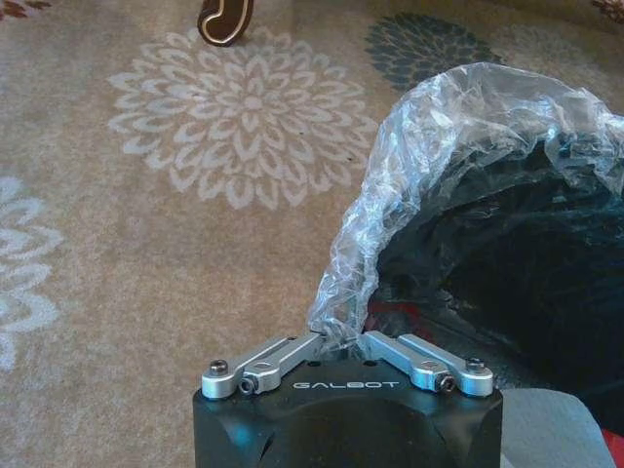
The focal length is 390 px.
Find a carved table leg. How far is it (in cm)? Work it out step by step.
Position in the image: (224, 19)
Opposite edges: (198, 23), (248, 23)
Apparent size = 248 - 198 = 50 px
Real size: about 9.0 cm
Distance from the camera = focal length * real size / apparent size = 390 * 9.0 / 50 = 70.2 cm
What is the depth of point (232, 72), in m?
0.699
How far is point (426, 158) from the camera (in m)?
0.165
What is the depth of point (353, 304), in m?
0.176
